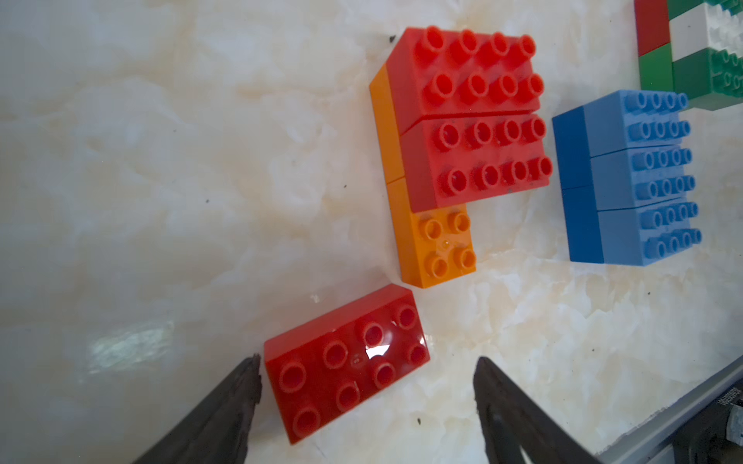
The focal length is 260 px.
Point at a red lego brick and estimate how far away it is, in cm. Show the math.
Pixel: (339, 358)
Edge pixels: (274, 394), (421, 327)
Size in the image = sqrt((421 - 274)^2 + (394 - 327)^2) = 162 px
Physical size ≈ 6.2 cm
Distance from the camera = focal length * physical size / size in the image = 260 * 6.2 / 162 = 10.0 cm
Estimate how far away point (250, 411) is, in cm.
8.9
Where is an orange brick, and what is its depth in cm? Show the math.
Pixel: (437, 256)
Edge pixels: (395, 235), (470, 223)
Size in the image = sqrt((470 - 395)^2 + (235 - 223)^2) = 76 px
Physical size ≈ 3.5 cm
Distance from the camera = focal length * physical size / size in the image = 260 * 3.5 / 76 = 12.0 cm
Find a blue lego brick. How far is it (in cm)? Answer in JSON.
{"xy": [651, 232], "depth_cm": 14.8}
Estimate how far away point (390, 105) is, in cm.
11.4
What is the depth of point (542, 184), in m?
0.12
